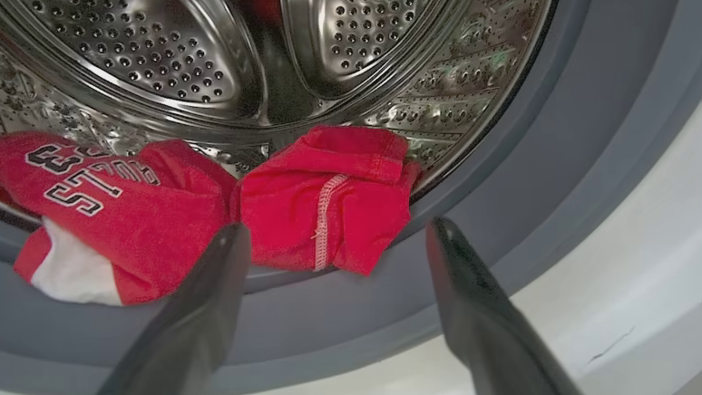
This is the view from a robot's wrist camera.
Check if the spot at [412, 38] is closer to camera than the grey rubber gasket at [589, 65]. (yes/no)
No.
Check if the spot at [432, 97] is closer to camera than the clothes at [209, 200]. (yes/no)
No.
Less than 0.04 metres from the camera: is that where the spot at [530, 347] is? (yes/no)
No.
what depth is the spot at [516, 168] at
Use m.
0.190 metres.
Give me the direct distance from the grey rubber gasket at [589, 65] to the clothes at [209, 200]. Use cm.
18.5 centimetres.
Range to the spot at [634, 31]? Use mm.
129 millimetres.
